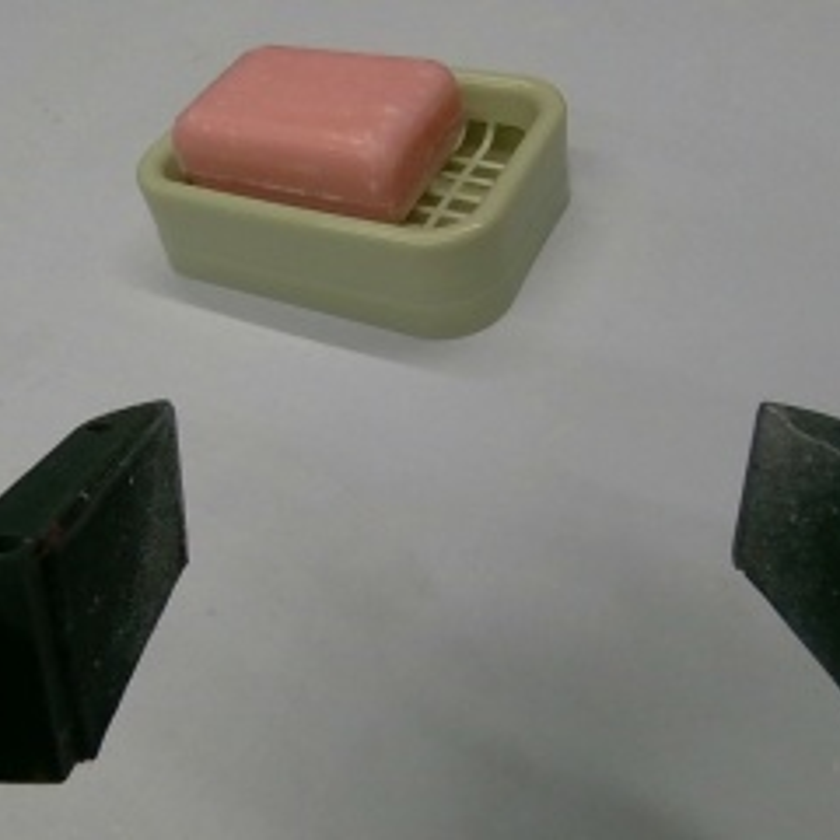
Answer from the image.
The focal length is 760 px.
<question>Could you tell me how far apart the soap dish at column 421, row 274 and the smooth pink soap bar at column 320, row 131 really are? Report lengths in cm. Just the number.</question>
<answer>5.2</answer>
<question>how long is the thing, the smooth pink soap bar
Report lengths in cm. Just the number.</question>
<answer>8.2</answer>
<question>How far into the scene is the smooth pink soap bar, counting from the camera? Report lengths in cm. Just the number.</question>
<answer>21.3</answer>
